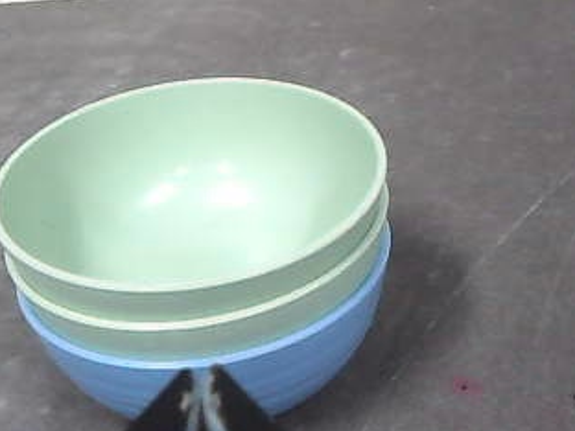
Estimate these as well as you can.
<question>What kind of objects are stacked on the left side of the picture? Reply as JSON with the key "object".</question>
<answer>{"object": "bowls"}</answer>
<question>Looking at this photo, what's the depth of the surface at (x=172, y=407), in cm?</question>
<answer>approx. 11.1 cm</answer>
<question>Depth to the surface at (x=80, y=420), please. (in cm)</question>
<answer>approx. 30.5 cm</answer>
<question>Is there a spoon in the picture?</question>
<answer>No, there isn't.</answer>
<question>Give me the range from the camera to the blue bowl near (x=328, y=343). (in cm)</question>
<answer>approx. 26.1 cm</answer>
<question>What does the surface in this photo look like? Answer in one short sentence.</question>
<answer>It is a dark grey, slightly scuffed surface.</answer>
